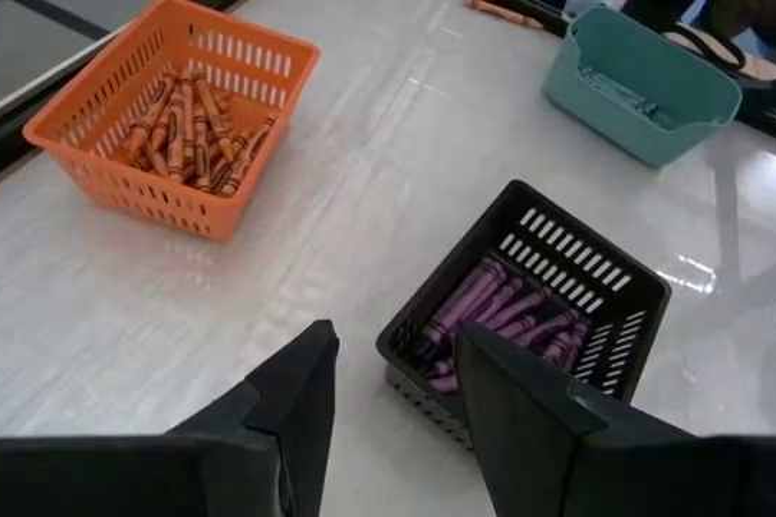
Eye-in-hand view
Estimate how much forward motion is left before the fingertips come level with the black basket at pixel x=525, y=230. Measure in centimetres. Approximately 20.0 centimetres
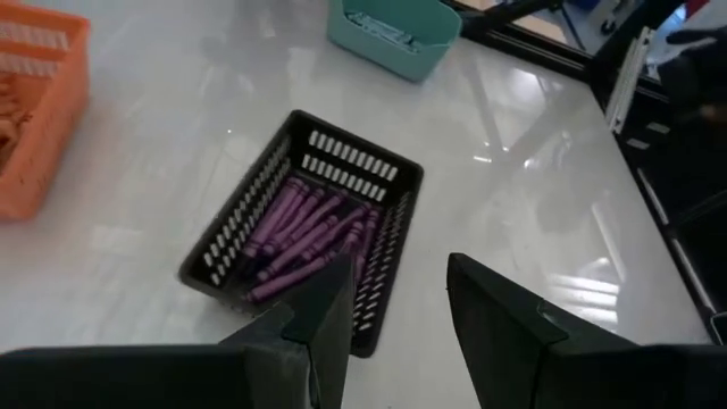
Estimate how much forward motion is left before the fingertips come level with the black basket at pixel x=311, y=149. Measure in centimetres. Approximately 20.7 centimetres
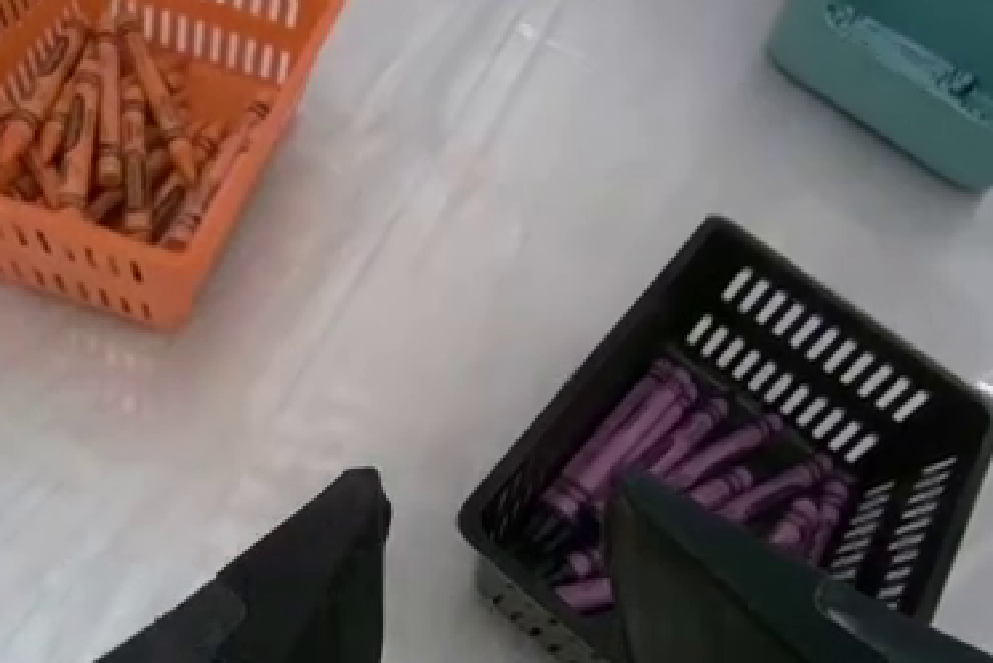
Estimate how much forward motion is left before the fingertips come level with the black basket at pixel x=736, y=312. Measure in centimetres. Approximately 20.0 centimetres
